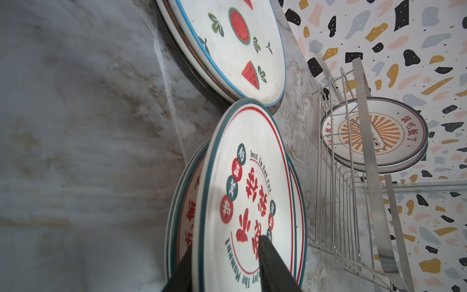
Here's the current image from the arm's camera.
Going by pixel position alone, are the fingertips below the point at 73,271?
No.

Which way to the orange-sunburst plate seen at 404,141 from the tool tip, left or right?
From what I can see, right.

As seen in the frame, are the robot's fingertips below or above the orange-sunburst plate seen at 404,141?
The robot's fingertips appear below the orange-sunburst plate seen at 404,141 in the frame.

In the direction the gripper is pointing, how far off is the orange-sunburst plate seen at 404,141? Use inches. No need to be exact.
Looks like 9 in.

